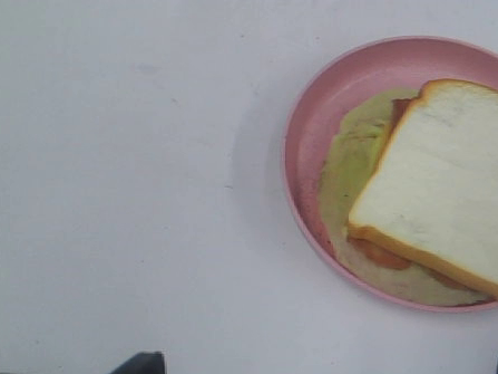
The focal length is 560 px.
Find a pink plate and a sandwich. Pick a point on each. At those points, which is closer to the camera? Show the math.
Pink plate: at (309, 168), depth ≈ 39.1 cm
Sandwich: at (455, 184), depth ≈ 34.4 cm
Comparison: 34.4 < 39.1
Answer: sandwich
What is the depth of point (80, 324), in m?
0.347
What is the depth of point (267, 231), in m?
0.379
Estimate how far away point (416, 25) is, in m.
0.455
